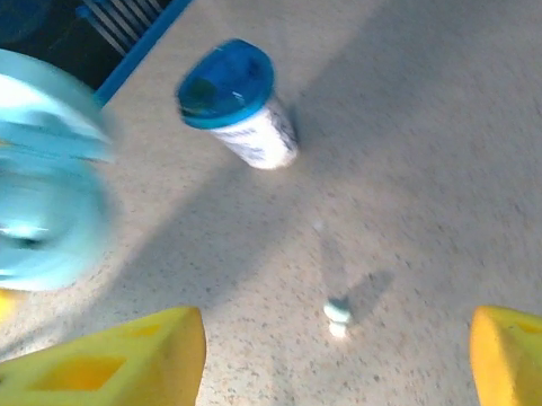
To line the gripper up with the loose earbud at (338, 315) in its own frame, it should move 0.4 centimeters right and 17.3 centimeters down.
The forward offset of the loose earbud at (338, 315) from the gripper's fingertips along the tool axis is 17.7 centimeters.
